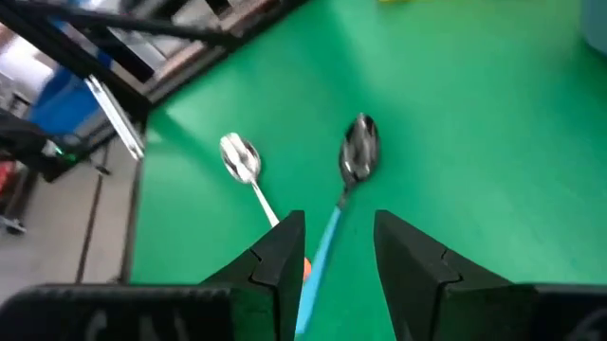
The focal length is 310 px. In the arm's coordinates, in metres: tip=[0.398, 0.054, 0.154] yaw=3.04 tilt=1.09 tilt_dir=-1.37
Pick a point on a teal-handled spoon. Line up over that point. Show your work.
Teal-handled spoon: pixel (358, 152)
Spot straight below the gripper: (430, 314)
Offset right in the picture ~ -0.025 m
Offset up in the picture ~ 0.132 m
Picture right, in the arm's axes = (cos(yaw), sin(yaw)) = (cos(3.04), sin(3.04)) = (-0.995, 0.101)
Picture up, in the arm's axes = (-sin(yaw), cos(yaw)) = (-0.101, -0.995)
Move = offset right * picture right + offset up * picture up = -0.025 * (-0.995, 0.101) + 0.132 * (-0.101, -0.995) = (0.012, -0.134) m
New position = tip + move = (0.398, 0.054) + (0.012, -0.134) = (0.410, -0.080) m
Length of the move = sqrt(0.012**2 + (-0.134)**2) = 0.135 m
Lined up before the move (within 0.02 m)? 0.135 >= 0.02, so no
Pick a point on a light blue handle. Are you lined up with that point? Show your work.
Light blue handle: pixel (310, 285)
Spot straight below the gripper: (430, 314)
Offset right in the picture ~ -0.092 m
Offset up in the picture ~ 0.032 m
Picture right, in the arm's axes = (cos(yaw), sin(yaw)) = (cos(3.04), sin(3.04)) = (-0.995, 0.101)
Picture up, in the arm's axes = (-sin(yaw), cos(yaw)) = (-0.101, -0.995)
Move = offset right * picture right + offset up * picture up = -0.092 * (-0.995, 0.101) + 0.032 * (-0.101, -0.995) = (0.088, -0.041) m
New position = tip + move = (0.398, 0.054) + (0.088, -0.041) = (0.486, 0.013) m
Length of the move = sqrt(0.088**2 + (-0.041)**2) = 0.097 m
Lined up (within 0.02 m)? 0.097 >= 0.02, so no
